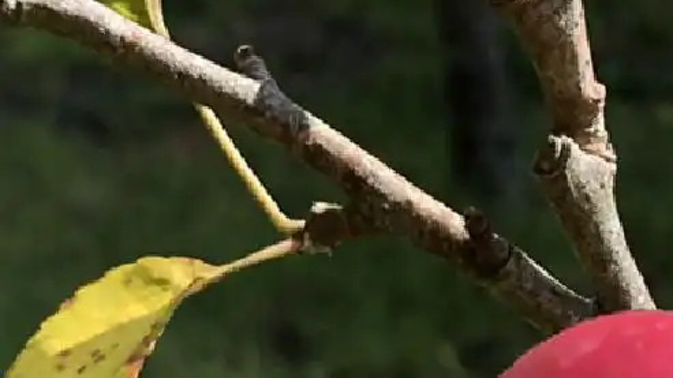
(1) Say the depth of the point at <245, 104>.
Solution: 28.0cm.
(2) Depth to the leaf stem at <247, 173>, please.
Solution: It's roughly 32.1cm from the lens.
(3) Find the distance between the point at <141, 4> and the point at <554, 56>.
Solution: Around 6.0cm.
